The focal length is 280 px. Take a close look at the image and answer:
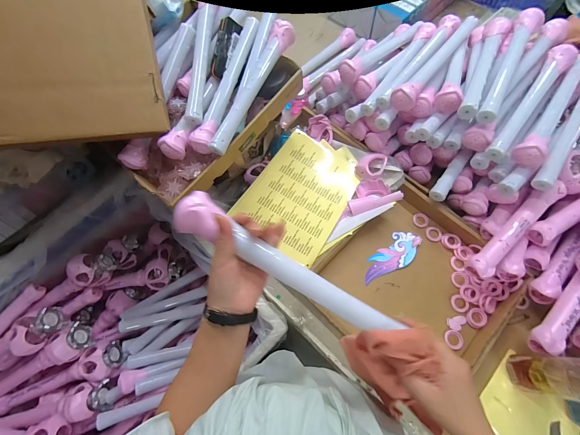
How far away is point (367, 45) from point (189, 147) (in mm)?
670

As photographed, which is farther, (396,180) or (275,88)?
(396,180)

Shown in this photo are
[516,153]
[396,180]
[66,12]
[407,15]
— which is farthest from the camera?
[407,15]

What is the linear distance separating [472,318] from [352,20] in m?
0.95

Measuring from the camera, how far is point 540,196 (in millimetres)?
567

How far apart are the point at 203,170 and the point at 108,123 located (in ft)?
0.60

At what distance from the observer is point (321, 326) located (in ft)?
2.03

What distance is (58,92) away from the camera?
1.613 feet

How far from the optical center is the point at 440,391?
30.4cm

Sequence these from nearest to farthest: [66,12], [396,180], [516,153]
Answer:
[66,12] → [516,153] → [396,180]

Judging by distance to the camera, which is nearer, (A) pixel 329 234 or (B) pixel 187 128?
(B) pixel 187 128

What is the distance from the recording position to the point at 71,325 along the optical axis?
773mm

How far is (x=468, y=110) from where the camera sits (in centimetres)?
54.6

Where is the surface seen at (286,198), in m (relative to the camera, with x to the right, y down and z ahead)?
(-0.009, -0.047, 0.682)

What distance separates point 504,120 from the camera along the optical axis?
22.96 inches

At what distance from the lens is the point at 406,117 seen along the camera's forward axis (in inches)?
26.68

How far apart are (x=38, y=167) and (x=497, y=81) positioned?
976 millimetres

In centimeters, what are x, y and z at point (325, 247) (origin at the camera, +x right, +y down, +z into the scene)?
(8.1, 6.9, 63.9)

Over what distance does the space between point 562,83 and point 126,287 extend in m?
1.22

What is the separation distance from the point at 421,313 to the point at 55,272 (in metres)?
0.96

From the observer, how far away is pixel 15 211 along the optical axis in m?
0.68

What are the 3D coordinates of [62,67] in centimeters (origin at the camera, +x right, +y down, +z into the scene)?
(-40.1, -26.4, 49.4)
